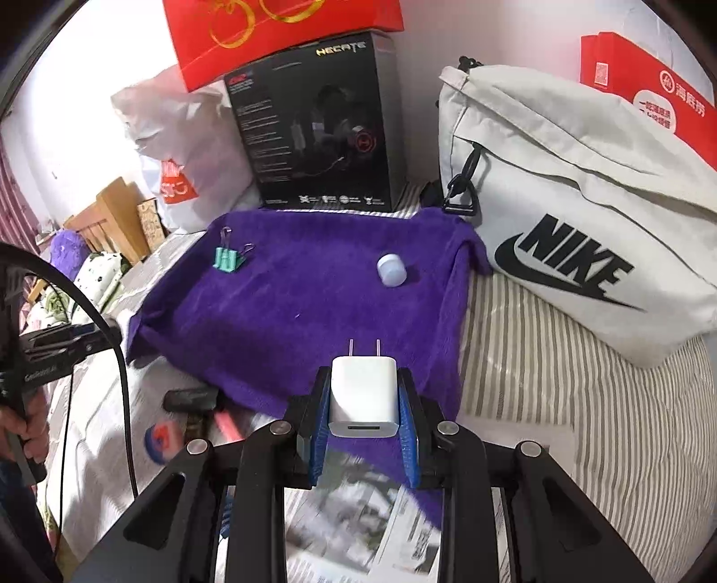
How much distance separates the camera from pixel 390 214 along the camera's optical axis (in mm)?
347

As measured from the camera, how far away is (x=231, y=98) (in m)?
0.261

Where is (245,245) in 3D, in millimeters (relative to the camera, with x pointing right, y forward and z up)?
(-159, 340, 79)

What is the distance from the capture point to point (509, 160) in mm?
173

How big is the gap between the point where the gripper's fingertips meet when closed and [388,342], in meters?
0.088

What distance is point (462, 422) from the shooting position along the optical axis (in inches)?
6.59

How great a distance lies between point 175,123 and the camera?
24.0 cm

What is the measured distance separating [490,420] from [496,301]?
0.368ft

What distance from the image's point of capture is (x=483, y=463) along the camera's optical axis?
0.202 feet

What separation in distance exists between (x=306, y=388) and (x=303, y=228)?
19.2cm

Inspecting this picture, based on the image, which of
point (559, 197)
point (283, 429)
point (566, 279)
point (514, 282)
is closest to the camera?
point (283, 429)

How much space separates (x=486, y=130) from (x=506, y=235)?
0.297 feet

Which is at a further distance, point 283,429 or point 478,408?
point 478,408

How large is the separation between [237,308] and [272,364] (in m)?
0.086

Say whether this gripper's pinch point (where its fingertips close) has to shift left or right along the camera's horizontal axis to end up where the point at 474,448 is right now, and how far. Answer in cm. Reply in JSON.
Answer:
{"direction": "right", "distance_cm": 3.1}

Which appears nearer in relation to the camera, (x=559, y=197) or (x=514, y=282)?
(x=559, y=197)

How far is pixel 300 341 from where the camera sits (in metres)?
0.228

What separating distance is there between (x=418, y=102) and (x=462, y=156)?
176 mm

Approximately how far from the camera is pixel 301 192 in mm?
364

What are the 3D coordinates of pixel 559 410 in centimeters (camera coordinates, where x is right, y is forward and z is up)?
(14.6, 15.7, -7.9)

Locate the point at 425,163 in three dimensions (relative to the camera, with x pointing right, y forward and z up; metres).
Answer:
(0.091, 0.362, 0.208)

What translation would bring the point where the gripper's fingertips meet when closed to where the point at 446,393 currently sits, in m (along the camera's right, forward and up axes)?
(0.047, 0.022, -0.016)

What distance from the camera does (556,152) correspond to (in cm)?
15.5

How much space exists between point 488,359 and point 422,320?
0.206 feet

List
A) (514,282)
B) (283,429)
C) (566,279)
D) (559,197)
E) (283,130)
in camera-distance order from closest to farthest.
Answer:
(283,429)
(559,197)
(566,279)
(514,282)
(283,130)

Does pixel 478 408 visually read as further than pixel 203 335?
No

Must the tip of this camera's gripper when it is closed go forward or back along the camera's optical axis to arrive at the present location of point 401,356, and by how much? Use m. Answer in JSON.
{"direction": "forward", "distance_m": 0.076}
